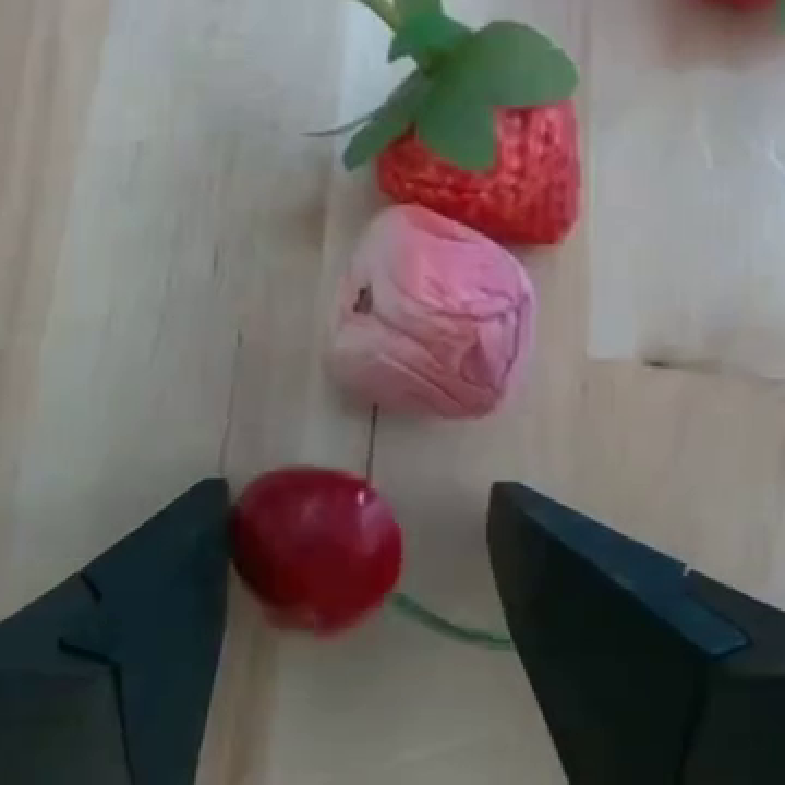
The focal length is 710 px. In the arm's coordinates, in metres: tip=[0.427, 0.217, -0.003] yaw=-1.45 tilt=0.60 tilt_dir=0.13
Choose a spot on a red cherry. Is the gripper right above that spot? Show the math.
Red cherry: at (315, 546)
Spot straight below the gripper: (381, 514)
Offset right in the picture ~ -0.010 m
Offset up in the picture ~ -0.005 m
Picture right, in the arm's axes = (cos(yaw), sin(yaw)) = (cos(-1.45), sin(-1.45)) = (0.121, -0.993)
Picture up, in the arm's axes = (-sin(yaw), cos(yaw)) = (0.993, 0.121)
Move = offset right * picture right + offset up * picture up = -0.010 * (0.121, -0.993) + (-0.005) * (0.993, 0.121) = (-0.006, 0.009) m
New position = tip + move = (0.427, 0.217) + (-0.006, 0.009) = (0.421, 0.226) m
Length of the move = sqrt((-0.006)**2 + 0.009**2) = 0.011 m
Lined up (within 0.02 m)? 0.011 < 0.02, so yes
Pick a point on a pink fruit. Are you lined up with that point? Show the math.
Pink fruit: at (435, 315)
Spot straight below the gripper: (381, 514)
Offset right in the picture ~ 0.006 m
Offset up in the picture ~ 0.026 m
Picture right, in the arm's axes = (cos(yaw), sin(yaw)) = (cos(-1.45), sin(-1.45)) = (0.121, -0.993)
Picture up, in the arm's axes = (-sin(yaw), cos(yaw)) = (0.993, 0.121)
Move = offset right * picture right + offset up * picture up = 0.006 * (0.121, -0.993) + 0.026 * (0.993, 0.121) = (0.027, -0.003) m
New position = tip + move = (0.427, 0.217) + (0.027, -0.003) = (0.454, 0.214) m
Length of the move = sqrt(0.027**2 + (-0.003)**2) = 0.027 m
Lined up (within 0.02 m)? 0.027 >= 0.02, so no
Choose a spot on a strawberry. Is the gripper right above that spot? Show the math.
Strawberry: at (489, 140)
Spot straight below the gripper: (381, 514)
Offset right in the picture ~ 0.014 m
Offset up in the picture ~ 0.050 m
Picture right, in the arm's axes = (cos(yaw), sin(yaw)) = (cos(-1.45), sin(-1.45)) = (0.121, -0.993)
Picture up, in the arm's axes = (-sin(yaw), cos(yaw)) = (0.993, 0.121)
Move = offset right * picture right + offset up * picture up = 0.014 * (0.121, -0.993) + 0.050 * (0.993, 0.121) = (0.051, -0.008) m
New position = tip + move = (0.427, 0.217) + (0.051, -0.008) = (0.478, 0.209) m
Length of the move = sqrt(0.051**2 + (-0.008)**2) = 0.052 m
Lined up (within 0.02 m)? 0.052 >= 0.02, so no
